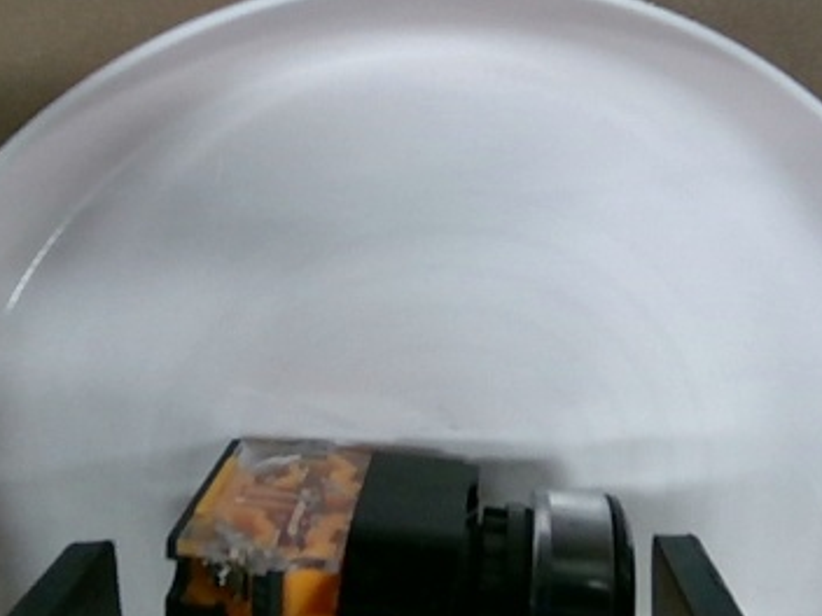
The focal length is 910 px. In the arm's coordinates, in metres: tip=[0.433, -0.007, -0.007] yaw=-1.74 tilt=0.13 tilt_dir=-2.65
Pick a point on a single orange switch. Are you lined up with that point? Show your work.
Single orange switch: at (391, 586)
Spot straight below the gripper: (384, 553)
Offset right in the picture ≈ 0.000 m
Offset up in the picture ≈ 0.017 m, after correcting for the viewing angle (in raw pixels, the point is below the landing spot)
Picture right, in the arm's axes = (cos(yaw), sin(yaw)) = (cos(-1.74), sin(-1.74)) = (-0.168, -0.986)
Picture up, in the arm's axes = (-sin(yaw), cos(yaw)) = (0.986, -0.168)
Move = offset right * picture right + offset up * picture up = 0.000 * (-0.168, -0.986) + 0.017 * (0.986, -0.168) = (0.017, -0.003) m
New position = tip + move = (0.433, -0.007) + (0.017, -0.003) = (0.450, -0.010) m
Length of the move = sqrt(0.017^2 + (-0.003)^2) = 0.017 m
Lined up (within 0.02 m)? 0.017 < 0.02, so yes
